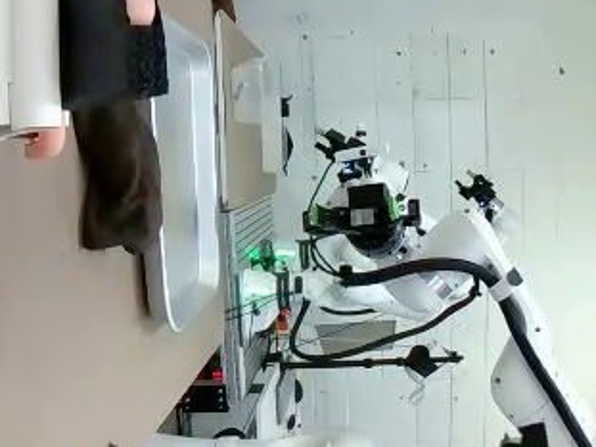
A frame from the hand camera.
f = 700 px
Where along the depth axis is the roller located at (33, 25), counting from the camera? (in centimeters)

31.8 centimeters

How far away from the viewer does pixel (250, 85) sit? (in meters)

2.478 meters

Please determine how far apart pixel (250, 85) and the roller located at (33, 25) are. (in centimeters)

219.7 centimeters

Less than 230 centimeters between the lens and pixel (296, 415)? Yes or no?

no

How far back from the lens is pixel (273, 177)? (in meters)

3.065 meters

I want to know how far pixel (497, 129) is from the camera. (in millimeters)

3710 millimeters

